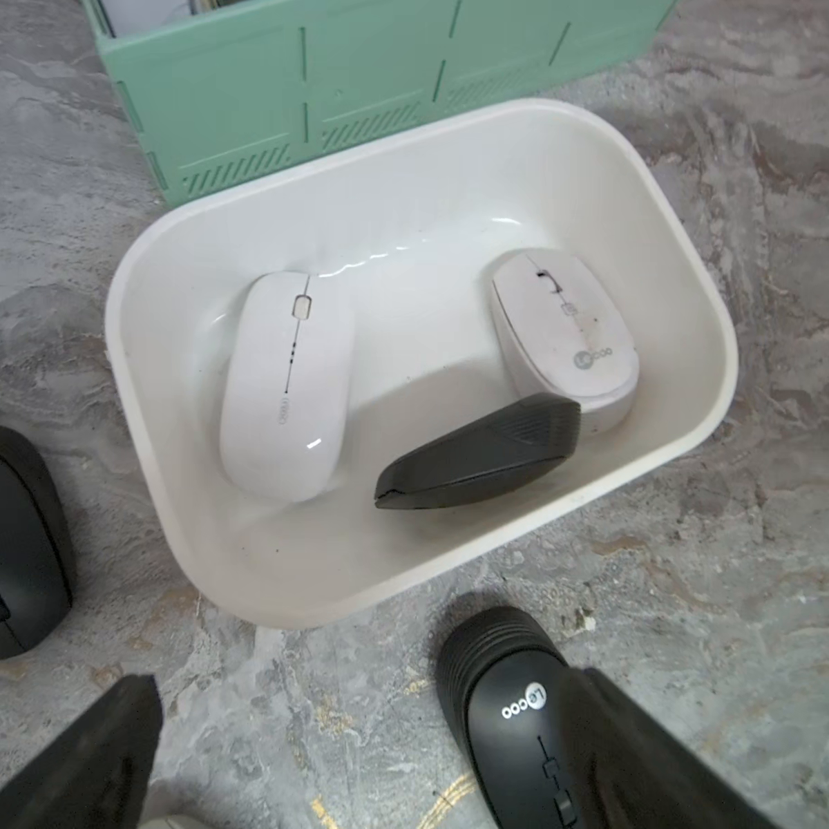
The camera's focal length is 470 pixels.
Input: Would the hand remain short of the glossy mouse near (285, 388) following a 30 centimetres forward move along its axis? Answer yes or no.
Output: no
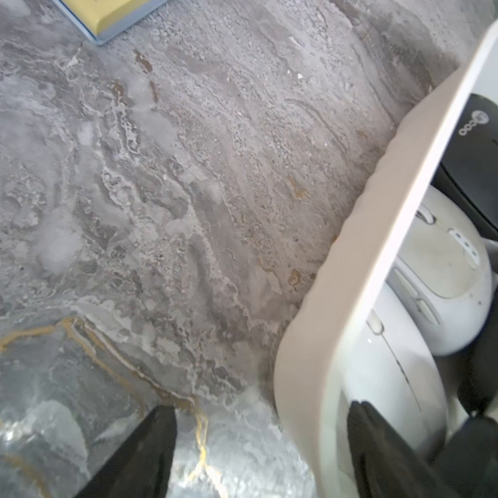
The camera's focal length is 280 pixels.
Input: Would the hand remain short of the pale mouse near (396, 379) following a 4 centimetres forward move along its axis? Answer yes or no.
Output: no
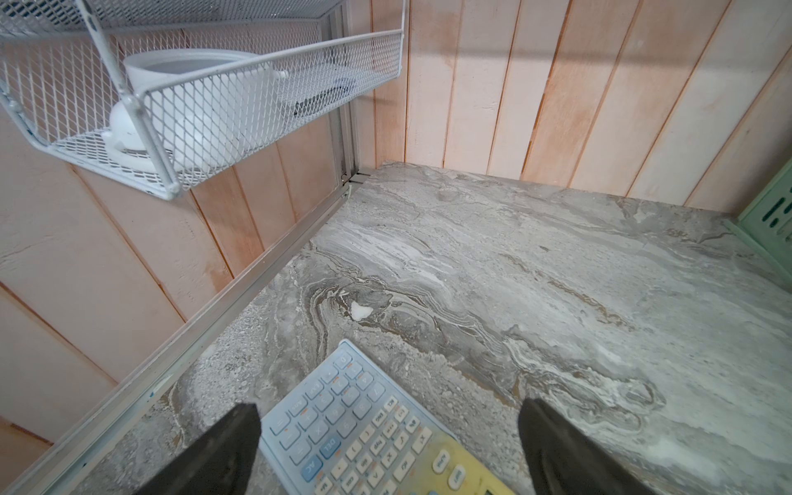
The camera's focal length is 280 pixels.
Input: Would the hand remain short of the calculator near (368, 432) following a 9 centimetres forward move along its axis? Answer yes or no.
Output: no
